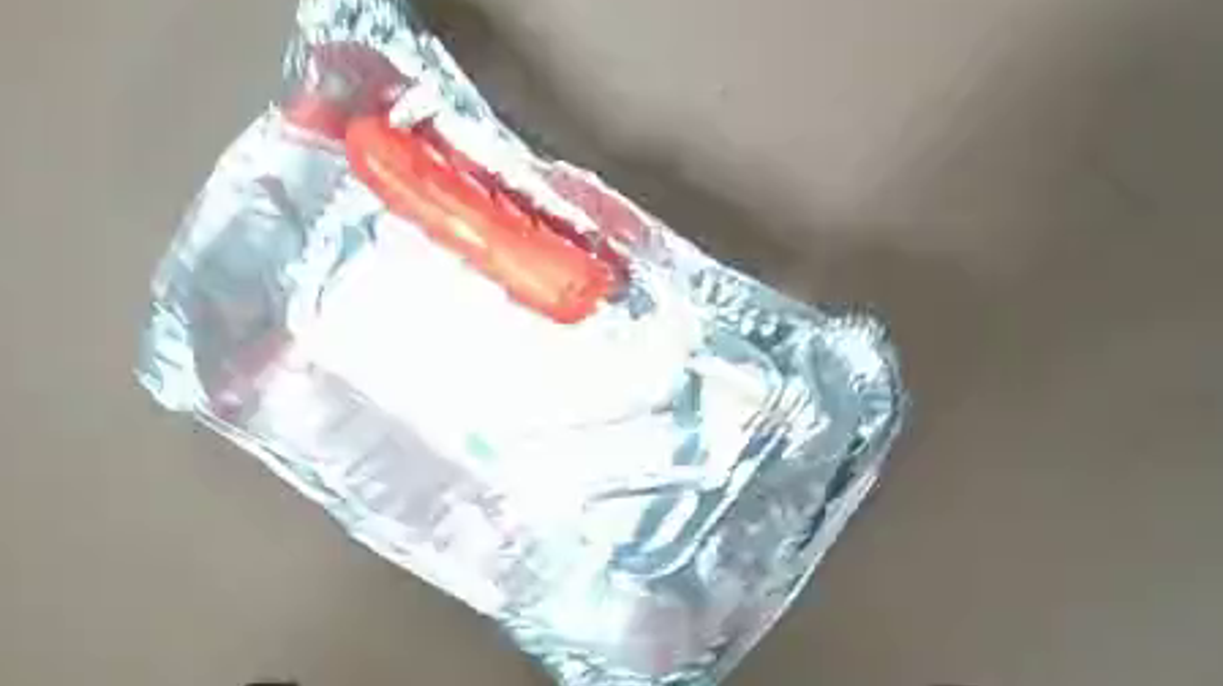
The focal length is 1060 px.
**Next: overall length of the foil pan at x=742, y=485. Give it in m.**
roughly 0.234 m

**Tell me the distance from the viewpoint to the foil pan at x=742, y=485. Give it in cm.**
roughly 35.0 cm

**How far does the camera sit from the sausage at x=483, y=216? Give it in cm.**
roughly 33.7 cm

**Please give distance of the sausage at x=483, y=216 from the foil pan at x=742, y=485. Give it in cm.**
roughly 12.1 cm

